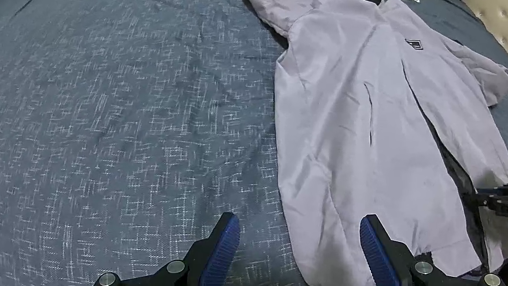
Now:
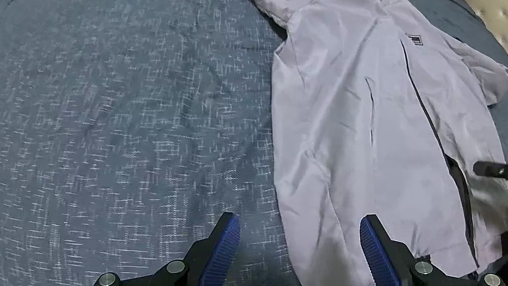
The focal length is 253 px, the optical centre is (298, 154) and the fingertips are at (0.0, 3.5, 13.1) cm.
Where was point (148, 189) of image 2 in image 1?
[157, 191]
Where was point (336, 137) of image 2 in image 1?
[336, 140]
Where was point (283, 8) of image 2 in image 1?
[283, 18]
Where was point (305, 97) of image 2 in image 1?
[306, 103]
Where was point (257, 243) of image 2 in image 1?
[262, 242]
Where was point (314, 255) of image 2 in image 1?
[317, 252]
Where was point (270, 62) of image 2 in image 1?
[272, 71]
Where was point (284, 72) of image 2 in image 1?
[286, 80]
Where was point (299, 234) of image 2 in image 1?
[302, 232]
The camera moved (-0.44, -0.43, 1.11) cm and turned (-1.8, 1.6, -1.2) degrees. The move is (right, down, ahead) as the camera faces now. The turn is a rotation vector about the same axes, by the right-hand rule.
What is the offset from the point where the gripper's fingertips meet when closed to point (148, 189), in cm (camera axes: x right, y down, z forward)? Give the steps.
In image 1: (157, 191)
Lens distortion: too large to triangulate
Estimated depth ≈ 17.5 cm
Right of the camera ≈ -12.1 cm
Down from the camera ≈ 2.7 cm
Offset = (right, down, depth) - fingertips = (-12.1, 2.7, 17.5) - (0.0, 3.5, 13.1) = (-12.1, -0.8, 4.4) cm
Between the fingers? no
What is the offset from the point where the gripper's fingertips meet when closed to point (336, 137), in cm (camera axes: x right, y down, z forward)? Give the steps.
In image 1: (336, 140)
Lens distortion: small
Corrected for the turn = (336, 140) rotated by (1.8, -1.6, 1.2) degrees = (329, 133)
Parallax in x = 329 - 336 = -7 px, too small to triangulate
Estimated depth ≈ 24.3 cm
Right of the camera = (x - centre x) · depth / focal length = (336 - 298) · 24.3 / 253 = 3.6 cm
Down from the camera = (y - centre y) · depth / focal length = (137 - 154) · 24.3 / 253 = -1.6 cm
Offset = (right, down, depth) - fingertips = (3.6, -1.6, 24.3) - (0.0, 3.5, 13.1) = (3.6, -5.1, 11.2) cm
Between the fingers? no
